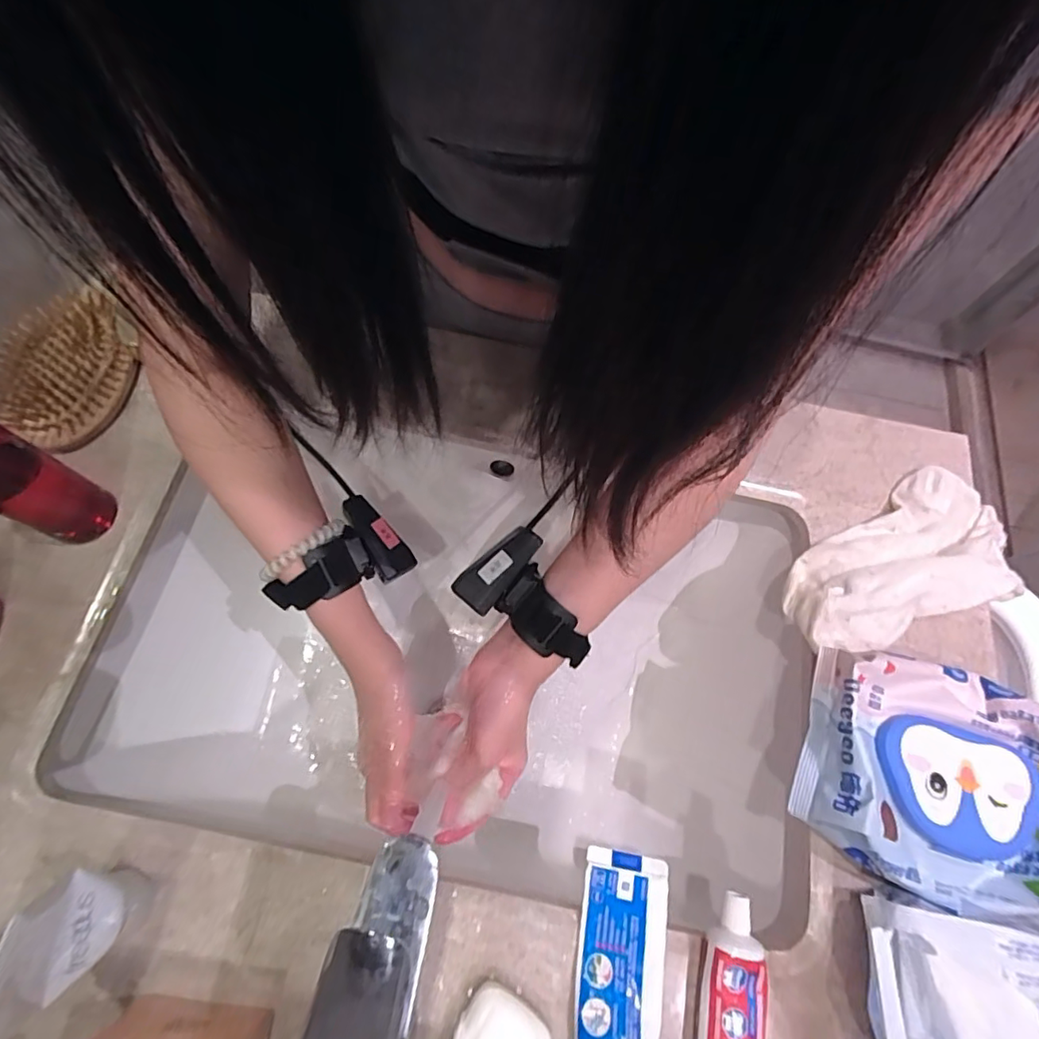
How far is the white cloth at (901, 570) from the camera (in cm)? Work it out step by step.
Edges: (783, 612), (1000, 523)
Real size ≈ 18.2 cm
Size in the image = sqrt((1000 - 783)^2 + (612 - 523)^2) = 235 px
Focal length ≈ 540 px
Distance = focal length * real size / size in the image = 540 * 18.2 / 235 = 41.8 cm
